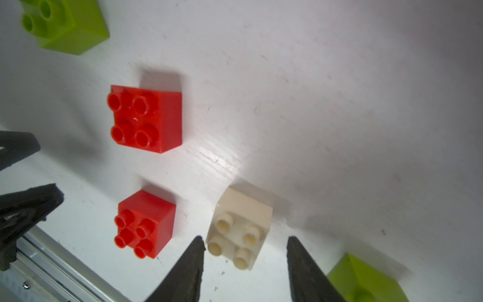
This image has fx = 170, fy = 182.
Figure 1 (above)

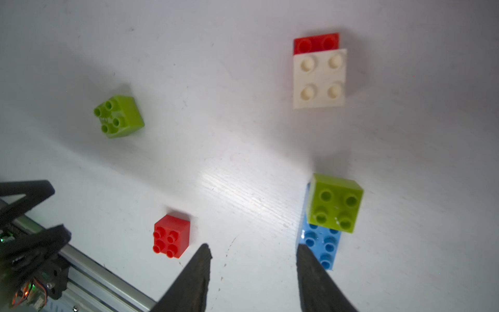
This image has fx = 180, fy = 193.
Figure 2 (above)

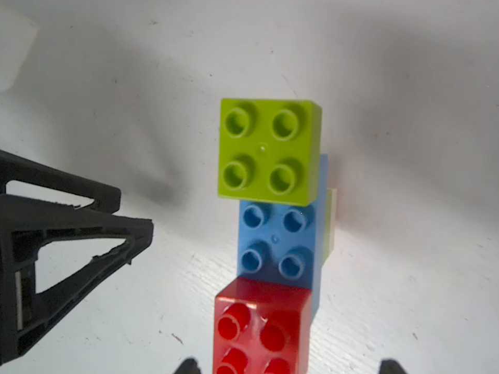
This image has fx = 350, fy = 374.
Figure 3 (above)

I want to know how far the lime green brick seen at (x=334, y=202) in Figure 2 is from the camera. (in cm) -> About 12 centimetres
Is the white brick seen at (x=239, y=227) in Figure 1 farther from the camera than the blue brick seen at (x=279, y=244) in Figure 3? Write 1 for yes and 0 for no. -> 0
